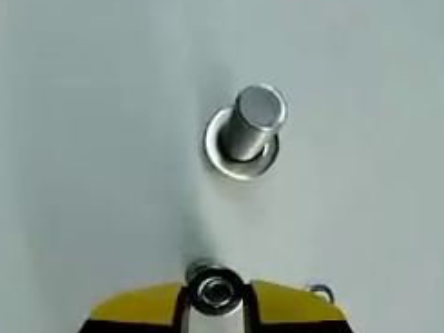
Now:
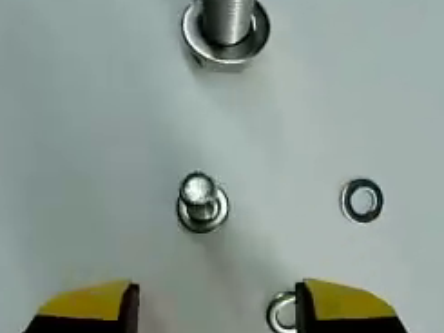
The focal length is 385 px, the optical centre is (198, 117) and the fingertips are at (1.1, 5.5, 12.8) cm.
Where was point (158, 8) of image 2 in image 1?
[186, 100]
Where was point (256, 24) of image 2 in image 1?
[267, 148]
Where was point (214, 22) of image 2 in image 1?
[233, 147]
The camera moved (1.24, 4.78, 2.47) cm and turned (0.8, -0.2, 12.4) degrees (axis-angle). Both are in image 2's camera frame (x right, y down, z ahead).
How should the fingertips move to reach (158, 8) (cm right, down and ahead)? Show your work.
Same point in image 1: (186, 100)
Lens distortion: small
With the camera's turn undone = (186, 100) rotated by (-0.8, 0.2, -12.4) degrees = (185, 108)
Parallax in y = 108 - 8 = 100 px
Pixels from centre = 108 - 117 = -9 px
Depth = (focal length * move down - pixels from centre * move ahead) / parallax = (385 * 4.78 - (-9) * 2.47) / 100 = (1840.3 - (-22.23)) / 100 = 1862.53 / 100 = 18.6 cm
Right of the camera ≈ -2.0 cm
Down from the camera ≈ -5.5 cm
Offset = (right, down, depth) - fingertips = (-2.0, -5.5, 18.6) - (1.1, 5.5, 12.8) = (-3.1, -11.0, 5.8) cm
Between the fingers? no
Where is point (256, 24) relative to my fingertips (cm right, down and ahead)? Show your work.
Same point in image 1: (267, 148)
Lens distortion: small
With the camera's turn undone = (267, 148) rotated by (-0.8, 0.2, -12.4) degrees = (274, 138)
Parallax in y = 138 - 24 = 114 px
Pixels from centre = 138 - 117 = 21 px
Depth = (focal length * move down - pixels from centre * move ahead) / parallax = (385 * 4.78 - 21 * 2.47) / 114 = (1840.3 - 51.87) / 114 = 1788.43 / 114 = 15.7 cm
Right of the camera = (x - centre x) * depth / focal length = (256 - 198) * 15.7 / 385 = 2.4 cm
Down from the camera = (y - centre y) * depth / focal length = (24 - 117) * 15.7 / 385 = -3.8 cm
Offset = (right, down, depth) - fingertips = (2.4, -3.8, 15.7) - (1.1, 5.5, 12.8) = (1.3, -9.3, 2.9) cm
Between the fingers? no
